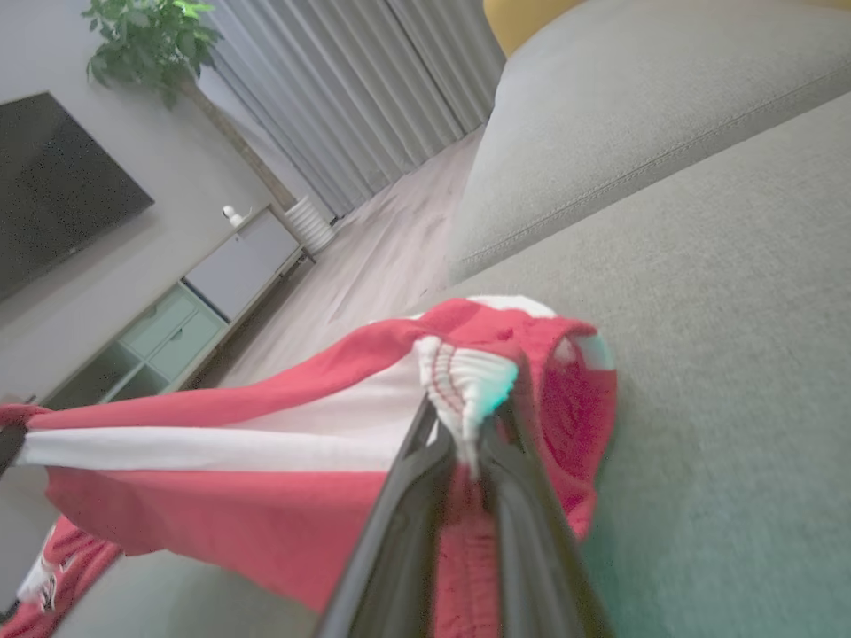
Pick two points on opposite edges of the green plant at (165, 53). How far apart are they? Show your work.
Real size ≈ 63.5 cm
Endpoints: (94, 53), (209, 53)
Size in pixels = 209 − 94 = 115 px
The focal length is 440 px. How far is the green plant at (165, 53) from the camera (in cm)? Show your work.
Distance from the camera = focal length × real size ÷ size in pixels = 440 × 63.5 ÷ 115 = 243.0 cm
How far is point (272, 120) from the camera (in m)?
3.584
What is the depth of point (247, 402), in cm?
22.8
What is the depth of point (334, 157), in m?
3.718
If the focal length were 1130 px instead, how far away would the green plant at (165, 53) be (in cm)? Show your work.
Distance from the camera = focal length × real size ÷ size in pixels = 1130 × 63.5 ÷ 115 = 624.0 cm
